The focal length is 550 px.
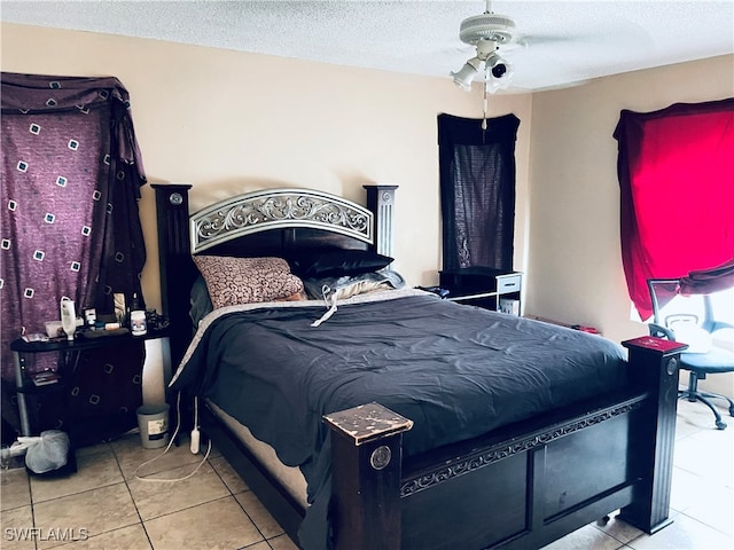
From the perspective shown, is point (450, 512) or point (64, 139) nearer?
point (450, 512)

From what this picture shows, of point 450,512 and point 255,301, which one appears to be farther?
point 255,301

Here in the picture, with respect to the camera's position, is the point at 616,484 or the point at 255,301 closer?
the point at 616,484

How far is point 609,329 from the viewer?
482cm

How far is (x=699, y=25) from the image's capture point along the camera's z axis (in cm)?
315

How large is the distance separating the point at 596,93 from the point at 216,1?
130 inches

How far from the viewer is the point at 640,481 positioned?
8.14 feet

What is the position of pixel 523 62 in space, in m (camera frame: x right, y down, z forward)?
(1.14, -1.54, 4.00)

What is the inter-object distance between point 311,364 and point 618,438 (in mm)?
1370

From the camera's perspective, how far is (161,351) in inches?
130

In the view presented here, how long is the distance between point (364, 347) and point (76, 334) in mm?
1684

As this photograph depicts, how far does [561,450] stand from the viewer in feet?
7.15

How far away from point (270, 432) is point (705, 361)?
2.83 metres

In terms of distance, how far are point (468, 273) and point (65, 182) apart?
10.1 feet

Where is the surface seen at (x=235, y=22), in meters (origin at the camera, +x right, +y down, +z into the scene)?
(-0.73, -1.41, 3.08)

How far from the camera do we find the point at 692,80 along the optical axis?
4.03m

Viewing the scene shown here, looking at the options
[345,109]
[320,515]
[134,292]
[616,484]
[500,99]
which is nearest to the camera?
[320,515]

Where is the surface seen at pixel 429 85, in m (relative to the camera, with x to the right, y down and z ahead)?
(0.52, -1.59, 4.61)

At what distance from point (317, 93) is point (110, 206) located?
5.47ft

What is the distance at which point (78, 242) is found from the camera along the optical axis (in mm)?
3230

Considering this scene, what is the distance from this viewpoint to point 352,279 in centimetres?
372

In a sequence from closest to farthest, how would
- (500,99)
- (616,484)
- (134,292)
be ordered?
(616,484) → (134,292) → (500,99)

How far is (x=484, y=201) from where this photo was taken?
5.02 m
